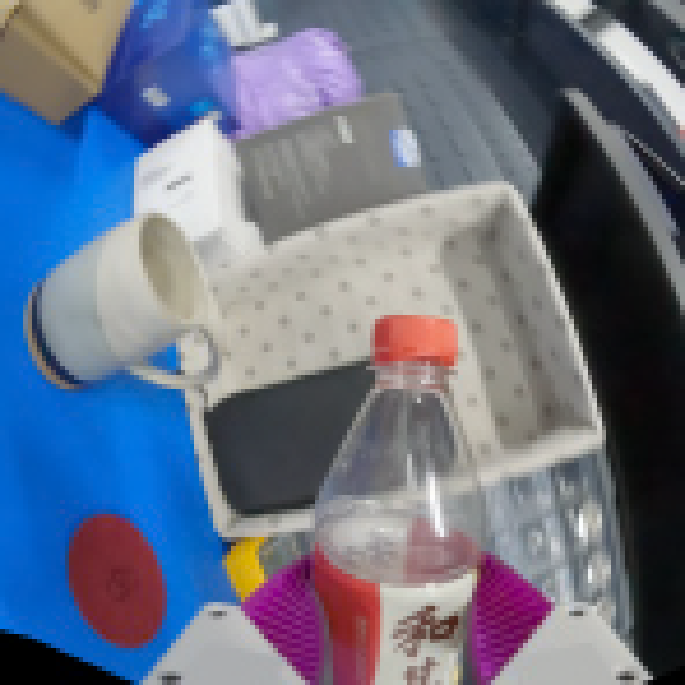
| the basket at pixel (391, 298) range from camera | 16 in. |
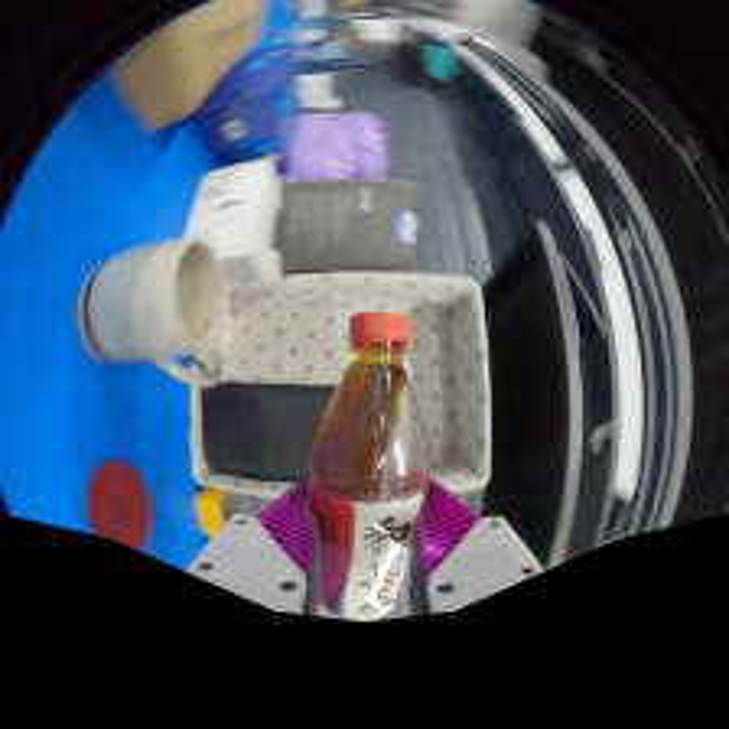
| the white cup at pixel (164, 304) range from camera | 5 in. |
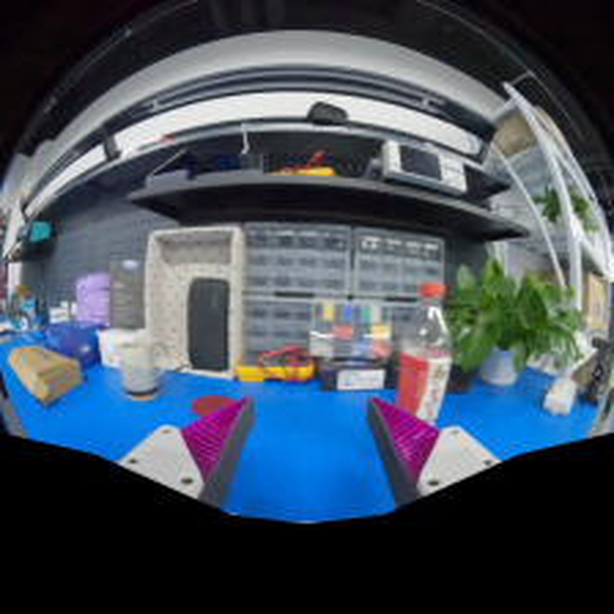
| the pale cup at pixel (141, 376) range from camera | 13 in. |
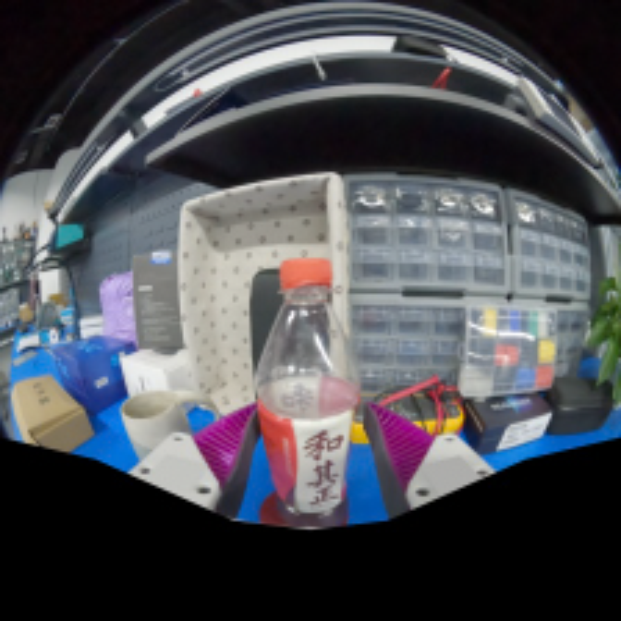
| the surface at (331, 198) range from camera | 10 in. |
